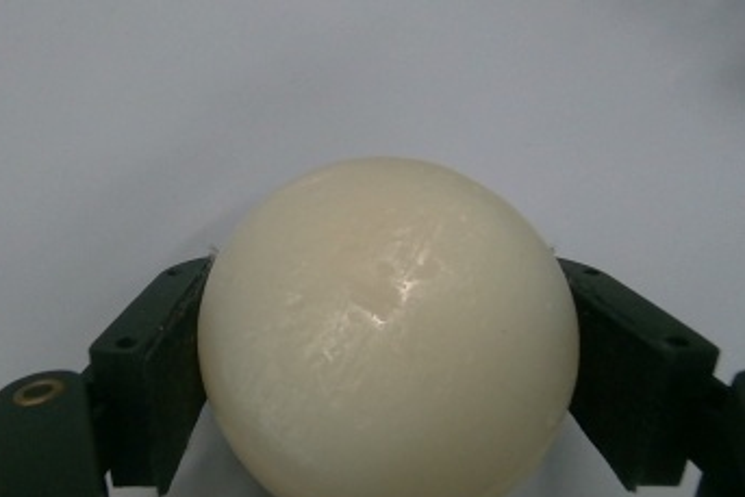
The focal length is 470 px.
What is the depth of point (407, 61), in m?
0.14
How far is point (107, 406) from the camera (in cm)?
6.6
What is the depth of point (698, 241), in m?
0.12
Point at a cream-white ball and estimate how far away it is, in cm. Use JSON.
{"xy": [389, 320], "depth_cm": 6.7}
